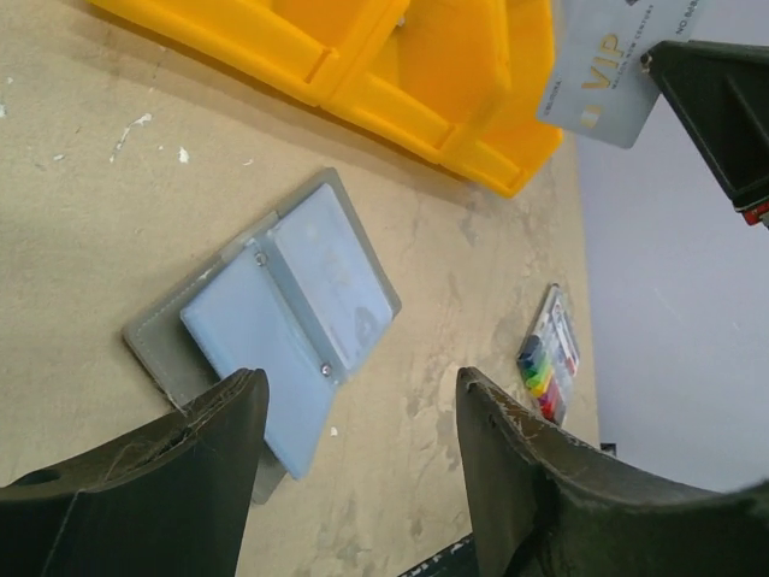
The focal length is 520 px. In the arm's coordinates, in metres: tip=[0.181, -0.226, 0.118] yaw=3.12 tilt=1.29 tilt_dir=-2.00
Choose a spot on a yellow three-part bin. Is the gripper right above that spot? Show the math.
Yellow three-part bin: pixel (426, 68)
Where the gripper would land: (160, 392)
Error right in the picture ≈ 0.152 m
Error up in the picture ≈ 0.231 m
Picture right, in the arm's axes = (cos(yaw), sin(yaw)) = (cos(3.12), sin(3.12)) = (-1.000, 0.022)
Picture up, in the arm's axes = (-sin(yaw), cos(yaw)) = (-0.022, -1.000)
Move = error right × picture right + error up × picture up = 0.152 × (-1.000, 0.022) + 0.231 × (-0.022, -1.000) = (-0.157, -0.228) m
Target = tip + move = (0.181, -0.226) + (-0.157, -0.228) = (0.024, -0.454) m
Distance to move = √((-0.157)² + (-0.228)²) = 0.277 m
Lined up (within 0.02 m)? 0.277 ≥ 0.02, so no
